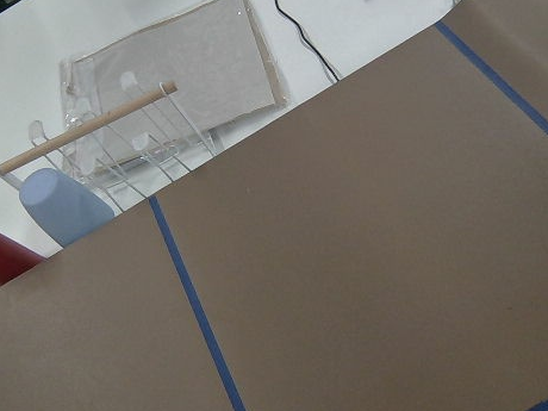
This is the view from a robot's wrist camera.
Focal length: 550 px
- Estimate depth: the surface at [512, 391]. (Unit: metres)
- 0.463 meters
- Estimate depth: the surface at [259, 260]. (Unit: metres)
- 0.588 meters
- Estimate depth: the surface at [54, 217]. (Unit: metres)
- 0.643 meters
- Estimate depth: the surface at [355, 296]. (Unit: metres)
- 0.540 meters
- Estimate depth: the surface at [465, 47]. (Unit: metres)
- 0.627 meters
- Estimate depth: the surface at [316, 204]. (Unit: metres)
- 0.596 meters
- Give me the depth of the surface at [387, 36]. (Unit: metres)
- 0.801 meters
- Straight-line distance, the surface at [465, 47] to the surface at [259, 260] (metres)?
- 0.338 meters
